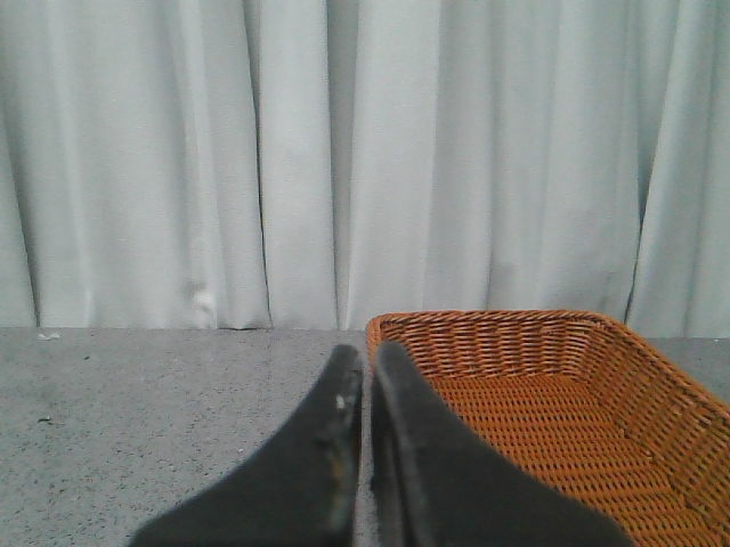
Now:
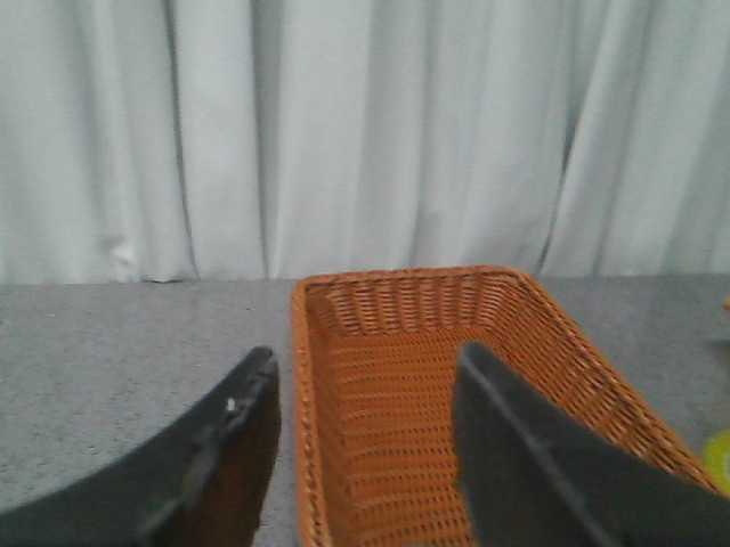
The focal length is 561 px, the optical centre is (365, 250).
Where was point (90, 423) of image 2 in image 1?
[167, 447]
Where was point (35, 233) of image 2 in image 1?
[126, 277]
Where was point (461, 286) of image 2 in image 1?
[541, 331]
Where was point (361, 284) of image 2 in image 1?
[435, 324]
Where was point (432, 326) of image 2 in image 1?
[513, 372]
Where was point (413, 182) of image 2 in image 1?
[487, 232]
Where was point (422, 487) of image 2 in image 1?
hidden
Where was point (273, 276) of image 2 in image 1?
[344, 326]
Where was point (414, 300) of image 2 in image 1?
[492, 343]
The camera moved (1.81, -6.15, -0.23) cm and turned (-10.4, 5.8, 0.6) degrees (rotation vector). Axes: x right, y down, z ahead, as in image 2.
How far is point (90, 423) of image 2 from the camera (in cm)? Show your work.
In image 1: (167, 447)
Lens distortion: small
Corrected for the turn = (167, 447) rotated by (10.4, -5.8, -0.6) degrees = (113, 346)
Disparity in y = 346 - 423 = -77 px
Pixels from centre = 346 - 250 = 96 px
Depth = (focal length · move down - pixels from centre · move ahead) / disparity = (561 · (-6.15) - 96 · (-0.23)) / (-77) = (-3450.15 - (-22.08)) / (-77) = -3428.07 / (-77) = 44.5 cm
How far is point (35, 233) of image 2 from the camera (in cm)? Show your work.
In image 1: (126, 277)
Lens distortion: small
Corrected for the turn = (126, 277) rotated by (10.4, -5.8, -0.6) degrees = (53, 176)
Disparity in y = 176 - 233 = -57 px
Pixels from centre = 176 - 250 = -74 px
Depth = (focal length · move down - pixels from centre · move ahead) / disparity = (561 · (-6.15) - (-74) · (-0.23)) / (-57) = (-3450.15 - 17.02) / (-57) = -3467.17 / (-57) = 60.8 cm
